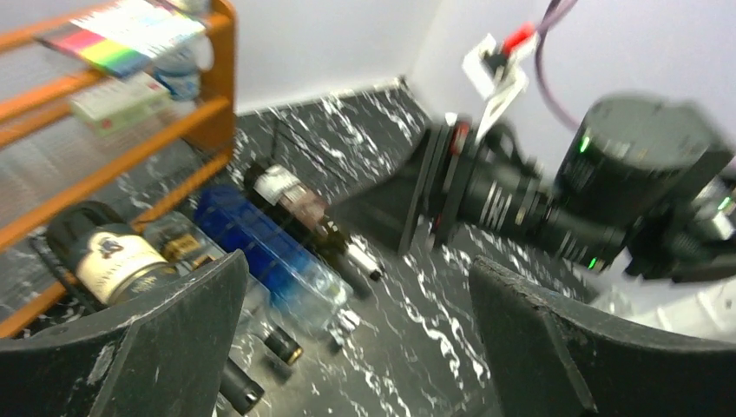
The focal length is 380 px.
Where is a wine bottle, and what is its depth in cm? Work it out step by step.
Location: (279, 195)
Edge pixels: (249, 168), (378, 278)
Size in pixels = sqrt((378 - 249)^2 + (278 - 168)^2) = 170 px
Real size ≈ 28.9 cm
Distance = focal length * real size / size in pixels = 380 * 28.9 / 170 = 64.6 cm
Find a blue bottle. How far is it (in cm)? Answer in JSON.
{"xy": [310, 291], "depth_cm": 52.9}
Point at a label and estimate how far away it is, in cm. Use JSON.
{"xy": [121, 254], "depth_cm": 38.6}
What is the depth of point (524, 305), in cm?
9.5
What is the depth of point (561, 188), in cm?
23.5
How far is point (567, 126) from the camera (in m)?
0.76
